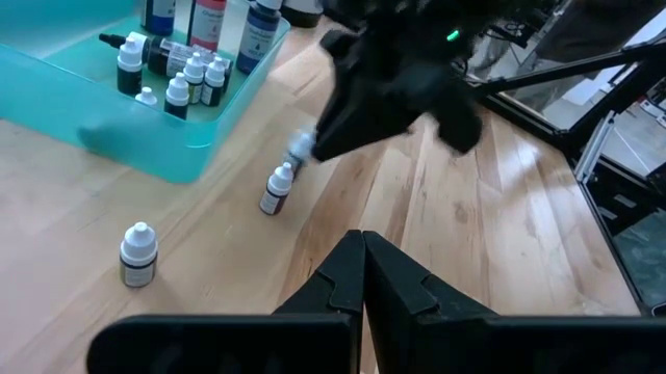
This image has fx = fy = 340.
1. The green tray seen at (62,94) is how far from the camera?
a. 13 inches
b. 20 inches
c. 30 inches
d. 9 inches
d. 9 inches
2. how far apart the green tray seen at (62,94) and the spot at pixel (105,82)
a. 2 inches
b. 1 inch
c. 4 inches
c. 4 inches
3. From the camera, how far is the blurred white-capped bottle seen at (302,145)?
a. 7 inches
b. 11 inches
b. 11 inches
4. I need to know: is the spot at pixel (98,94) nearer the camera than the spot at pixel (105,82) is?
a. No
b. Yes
b. Yes
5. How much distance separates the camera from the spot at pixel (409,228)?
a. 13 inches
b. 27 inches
a. 13 inches
